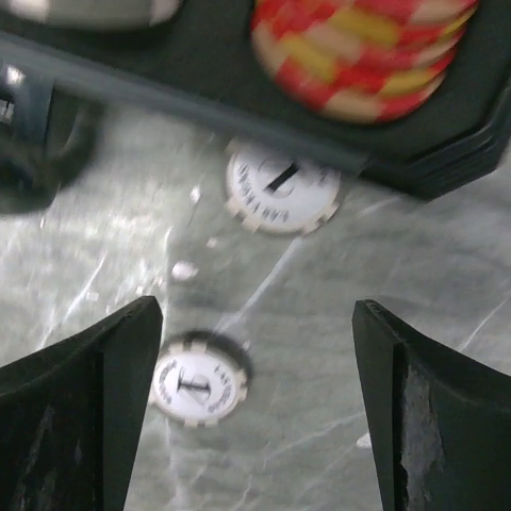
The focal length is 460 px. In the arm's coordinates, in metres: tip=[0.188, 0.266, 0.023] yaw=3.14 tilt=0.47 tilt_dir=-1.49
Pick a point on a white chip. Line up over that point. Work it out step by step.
White chip: at (283, 188)
Where the gripper would land: (260, 287)
Error right in the picture ≈ 0.008 m
Error up in the picture ≈ 0.036 m
Picture right, in the arm's axes = (cos(yaw), sin(yaw)) = (cos(3.14), sin(3.14)) = (-1.000, 0.002)
Picture up, in the arm's axes = (-sin(yaw), cos(yaw)) = (-0.002, -1.000)
Move = error right · picture right + error up · picture up = 0.008 · (-1.000, 0.002) + 0.036 · (-0.002, -1.000) = (-0.008, -0.036) m
Goal = tip + move = (0.188, 0.266) + (-0.008, -0.036) = (0.180, 0.230) m
Length of the move = √((-0.008)² + (-0.036)²) = 0.037 m
Lined up to begin with (within 0.02 m)? 0.037 ≥ 0.02, so no
